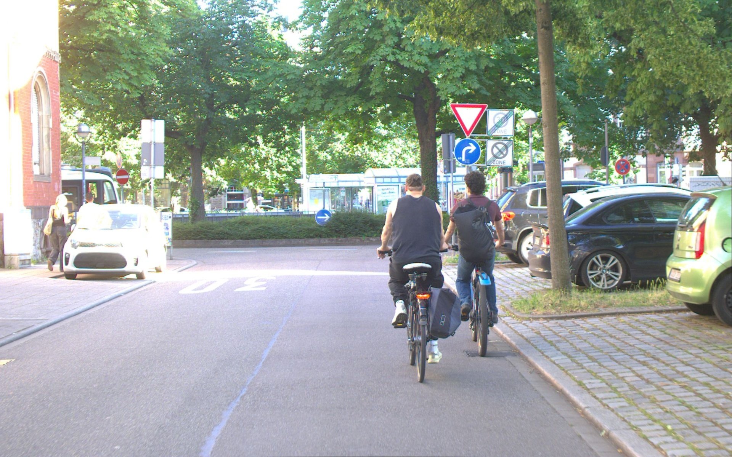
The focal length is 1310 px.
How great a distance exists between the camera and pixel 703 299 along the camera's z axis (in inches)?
529

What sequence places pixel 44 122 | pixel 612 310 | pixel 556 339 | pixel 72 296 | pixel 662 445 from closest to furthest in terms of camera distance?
pixel 662 445, pixel 556 339, pixel 612 310, pixel 72 296, pixel 44 122

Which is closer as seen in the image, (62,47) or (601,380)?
(601,380)

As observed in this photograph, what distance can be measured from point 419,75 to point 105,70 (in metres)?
11.5

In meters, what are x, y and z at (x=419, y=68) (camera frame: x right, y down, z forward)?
(2.21, -6.05, 51.11)

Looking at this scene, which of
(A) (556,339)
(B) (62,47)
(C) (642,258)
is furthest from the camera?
(B) (62,47)

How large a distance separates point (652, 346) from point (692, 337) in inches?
23.6

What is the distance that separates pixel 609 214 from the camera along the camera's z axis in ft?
61.8

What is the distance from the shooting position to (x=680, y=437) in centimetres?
814

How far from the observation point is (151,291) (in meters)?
22.8

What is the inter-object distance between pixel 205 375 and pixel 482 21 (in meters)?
7.03

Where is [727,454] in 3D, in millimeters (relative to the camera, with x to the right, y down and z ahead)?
(2087, 1313, 7496)

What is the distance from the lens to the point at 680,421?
8.68 metres

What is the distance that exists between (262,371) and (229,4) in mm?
35343

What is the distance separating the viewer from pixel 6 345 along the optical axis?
1445 cm

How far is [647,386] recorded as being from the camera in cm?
1021

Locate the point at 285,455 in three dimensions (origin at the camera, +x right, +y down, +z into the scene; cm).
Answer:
(-46, 138, 781)

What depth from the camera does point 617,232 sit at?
18.6 m

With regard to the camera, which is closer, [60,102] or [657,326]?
[657,326]

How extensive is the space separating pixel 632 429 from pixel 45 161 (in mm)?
24977

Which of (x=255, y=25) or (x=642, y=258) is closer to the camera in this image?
(x=642, y=258)

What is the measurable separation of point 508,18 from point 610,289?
14.0 ft

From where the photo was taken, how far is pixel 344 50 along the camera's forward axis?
145 feet
